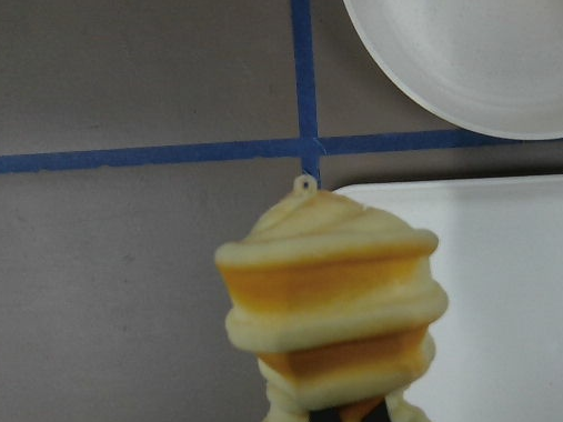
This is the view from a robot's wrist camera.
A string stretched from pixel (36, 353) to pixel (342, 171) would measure 22.5 cm.
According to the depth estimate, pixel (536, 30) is 25.8 cm from the camera.
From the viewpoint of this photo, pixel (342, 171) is 28.8 cm away.
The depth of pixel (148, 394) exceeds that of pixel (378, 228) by 19.9 cm.
